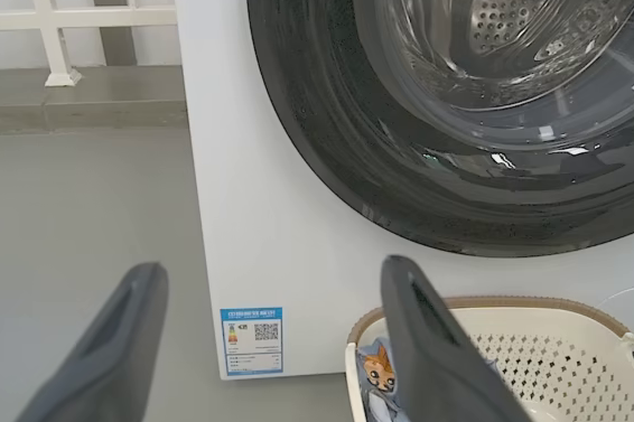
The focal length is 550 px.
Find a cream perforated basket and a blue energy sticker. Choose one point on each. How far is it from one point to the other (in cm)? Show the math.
Cream perforated basket: at (562, 349), depth ≈ 58.3 cm
Blue energy sticker: at (249, 324), depth ≈ 57.5 cm
Gap across the image ≈ 33.2 cm
Depth gap = 58.3 - 57.5 = 0.8 cm
Total distance = √(gap across the image² + depth gap²) = √(33.2² + 0.8²) = 33.2 cm
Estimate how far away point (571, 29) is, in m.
0.48
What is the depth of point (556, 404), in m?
0.60
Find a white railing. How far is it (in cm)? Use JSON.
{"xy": [49, 19], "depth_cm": 113.0}
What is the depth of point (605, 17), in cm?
47.9
